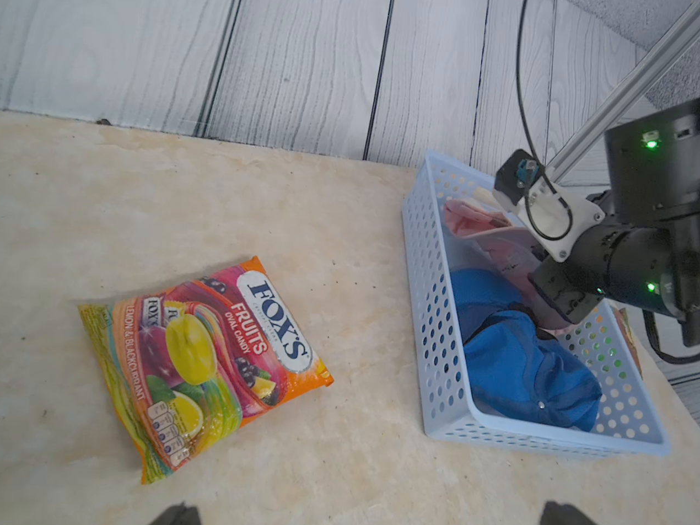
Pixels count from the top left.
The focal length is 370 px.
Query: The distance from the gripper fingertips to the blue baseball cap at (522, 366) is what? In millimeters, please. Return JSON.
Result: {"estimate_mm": 312}
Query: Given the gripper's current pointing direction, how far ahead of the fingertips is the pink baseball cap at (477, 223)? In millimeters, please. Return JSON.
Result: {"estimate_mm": 358}
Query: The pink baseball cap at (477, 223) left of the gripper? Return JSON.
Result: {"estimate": false}
